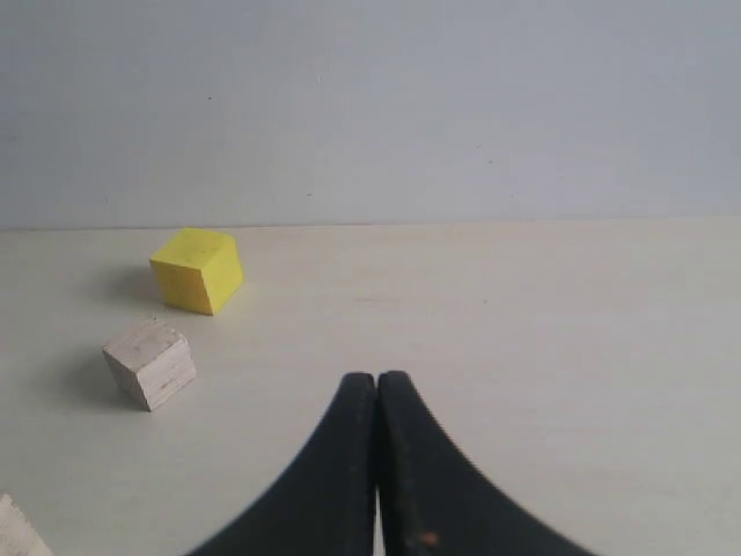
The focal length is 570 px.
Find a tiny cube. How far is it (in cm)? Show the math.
Pixel: (151, 361)
Edges: (118, 385), (182, 335)
Size in pixels = sqrt((182 - 118)^2 + (385 - 335)^2) = 81 px
True size: about 7.3 cm
Depth = focal length * true size / size in pixels = 570 * 7.3 / 81 = 51.4 cm
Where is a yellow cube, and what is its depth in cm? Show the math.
Pixel: (197, 269)
Edges: (151, 262), (242, 277)
Size in pixels = sqrt((242 - 151)^2 + (277 - 262)^2) = 92 px
True size: about 9.3 cm
Depth = focal length * true size / size in pixels = 570 * 9.3 / 92 = 57.6 cm
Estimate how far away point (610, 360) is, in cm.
50.3
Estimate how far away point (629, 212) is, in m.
0.668
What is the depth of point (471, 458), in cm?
43.5
